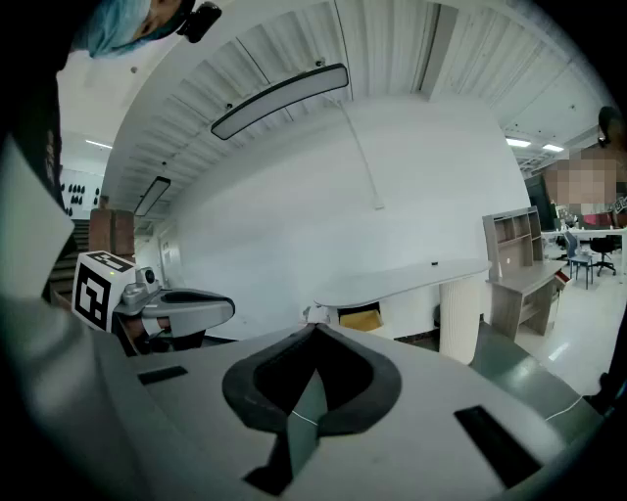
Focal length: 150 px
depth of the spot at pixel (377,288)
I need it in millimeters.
Approximately 831 mm
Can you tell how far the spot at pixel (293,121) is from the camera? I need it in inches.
Approximately 55 in
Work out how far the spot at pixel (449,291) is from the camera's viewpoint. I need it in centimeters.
Approximately 75 cm
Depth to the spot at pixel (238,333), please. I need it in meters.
Approximately 1.71 m
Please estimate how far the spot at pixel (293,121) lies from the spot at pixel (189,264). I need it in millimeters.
Approximately 2490 mm
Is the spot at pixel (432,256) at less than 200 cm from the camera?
Yes
